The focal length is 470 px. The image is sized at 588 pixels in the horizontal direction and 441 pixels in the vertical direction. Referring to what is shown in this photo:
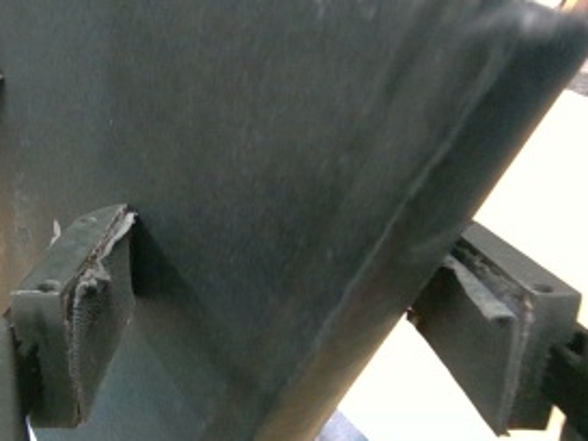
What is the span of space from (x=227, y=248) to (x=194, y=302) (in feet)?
0.046

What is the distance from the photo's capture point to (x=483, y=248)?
0.079m

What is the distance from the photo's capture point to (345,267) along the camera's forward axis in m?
0.063

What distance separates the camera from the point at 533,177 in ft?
1.120

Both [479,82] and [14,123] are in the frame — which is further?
[14,123]

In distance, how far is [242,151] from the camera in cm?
7.0

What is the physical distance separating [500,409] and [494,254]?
23 millimetres

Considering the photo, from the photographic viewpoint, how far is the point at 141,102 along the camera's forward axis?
0.279 feet

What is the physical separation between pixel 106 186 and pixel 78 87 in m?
0.030

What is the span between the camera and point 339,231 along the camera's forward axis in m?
0.062

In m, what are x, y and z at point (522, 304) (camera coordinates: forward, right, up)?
(0.068, 0.031, -0.011)

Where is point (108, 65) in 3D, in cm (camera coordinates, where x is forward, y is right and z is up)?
(9.7, -4.0, 3.4)

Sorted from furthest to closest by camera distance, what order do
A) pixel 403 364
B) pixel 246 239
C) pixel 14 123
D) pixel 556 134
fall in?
pixel 556 134
pixel 403 364
pixel 14 123
pixel 246 239

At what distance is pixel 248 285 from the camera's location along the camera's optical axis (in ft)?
0.243

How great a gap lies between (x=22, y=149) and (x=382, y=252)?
0.403 feet

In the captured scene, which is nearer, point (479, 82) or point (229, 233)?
point (479, 82)

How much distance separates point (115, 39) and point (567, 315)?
9.4cm

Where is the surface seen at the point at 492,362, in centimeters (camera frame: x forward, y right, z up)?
(7.1, 2.8, -2.0)

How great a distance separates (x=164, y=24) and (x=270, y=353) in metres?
0.061

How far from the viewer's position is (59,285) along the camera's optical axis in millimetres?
60

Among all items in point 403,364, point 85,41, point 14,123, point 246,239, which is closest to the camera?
point 246,239

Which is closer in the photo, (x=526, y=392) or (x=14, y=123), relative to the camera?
(x=526, y=392)

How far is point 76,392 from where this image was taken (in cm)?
6.1
